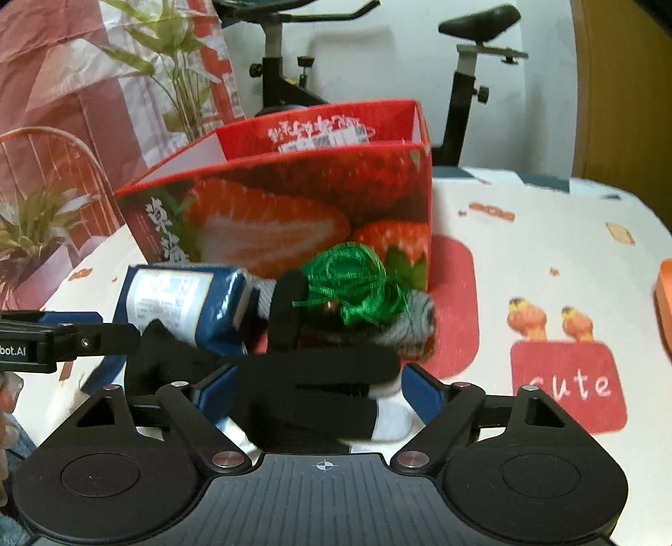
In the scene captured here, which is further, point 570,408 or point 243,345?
point 243,345

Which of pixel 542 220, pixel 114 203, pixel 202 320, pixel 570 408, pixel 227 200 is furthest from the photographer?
pixel 114 203

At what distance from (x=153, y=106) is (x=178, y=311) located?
60.6cm

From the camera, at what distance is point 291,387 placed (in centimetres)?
18.6

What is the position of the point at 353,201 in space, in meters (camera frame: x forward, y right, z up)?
(0.213, 0.022, 0.064)

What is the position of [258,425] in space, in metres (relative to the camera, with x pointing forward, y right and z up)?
(0.177, -0.039, -0.081)

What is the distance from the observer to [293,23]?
868 mm

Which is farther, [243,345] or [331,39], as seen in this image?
[331,39]

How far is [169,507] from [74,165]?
63.0cm

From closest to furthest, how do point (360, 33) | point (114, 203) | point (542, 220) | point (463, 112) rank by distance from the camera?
1. point (542, 220)
2. point (114, 203)
3. point (463, 112)
4. point (360, 33)

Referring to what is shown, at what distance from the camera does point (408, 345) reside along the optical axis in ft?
0.66

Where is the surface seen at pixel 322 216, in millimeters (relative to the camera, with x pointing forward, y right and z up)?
(227, 0, 56)

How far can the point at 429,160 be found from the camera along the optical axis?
0.600ft

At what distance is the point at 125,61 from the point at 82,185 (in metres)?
0.29

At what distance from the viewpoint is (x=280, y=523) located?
0.04m

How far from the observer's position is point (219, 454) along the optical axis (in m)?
0.06

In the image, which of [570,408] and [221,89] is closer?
[570,408]

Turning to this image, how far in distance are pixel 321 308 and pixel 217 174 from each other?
13.3cm

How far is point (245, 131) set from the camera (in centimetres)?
40.8

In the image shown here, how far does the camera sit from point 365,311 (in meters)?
0.19

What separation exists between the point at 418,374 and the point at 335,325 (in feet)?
0.28

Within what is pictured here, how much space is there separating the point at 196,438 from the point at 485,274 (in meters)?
0.27

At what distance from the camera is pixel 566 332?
189mm
